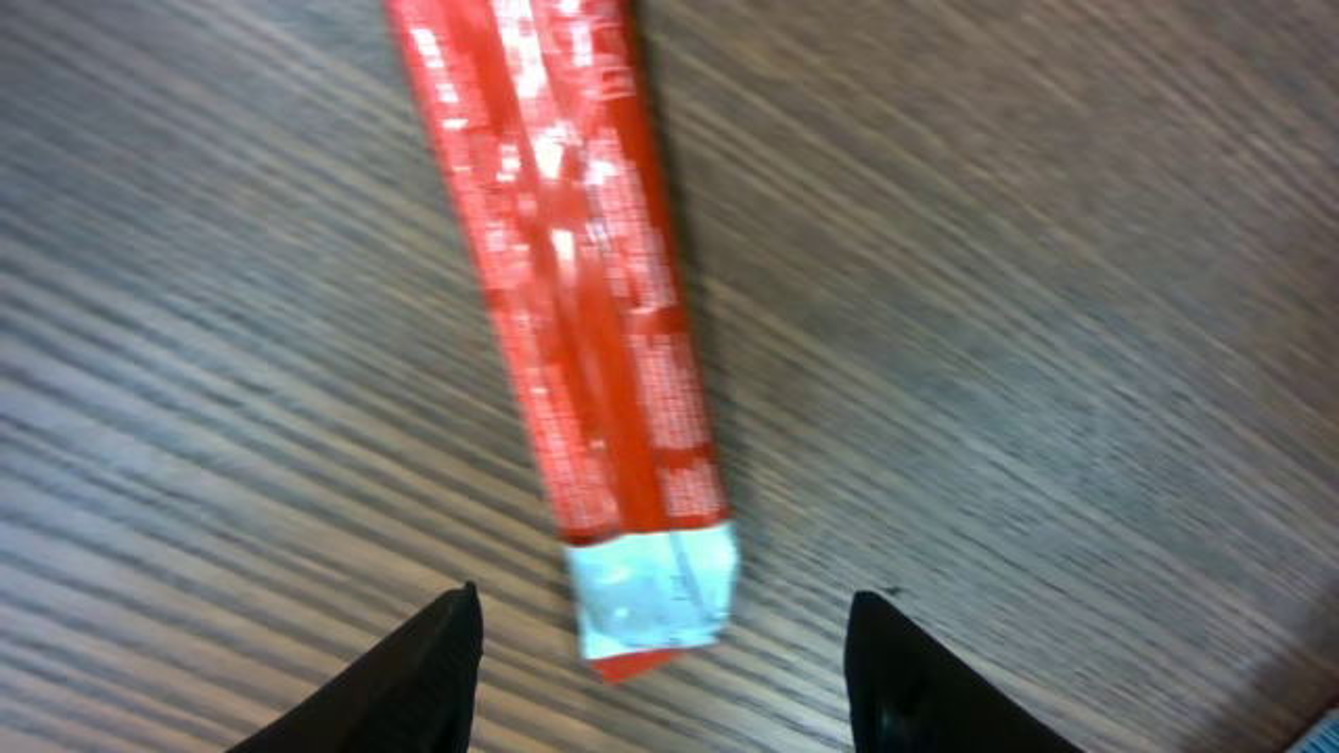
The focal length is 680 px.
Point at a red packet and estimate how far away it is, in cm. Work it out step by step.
Pixel: (524, 63)
Edges: (501, 341), (681, 287)
Size in the image = sqrt((681 - 501)^2 + (341 - 287)^2) = 188 px
True size: about 2.6 cm
Distance from the camera = focal length * true size / size in the image = 680 * 2.6 / 188 = 9.4 cm
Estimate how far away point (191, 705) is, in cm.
12.8
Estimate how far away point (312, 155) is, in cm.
9.8
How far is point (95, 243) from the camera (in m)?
0.101
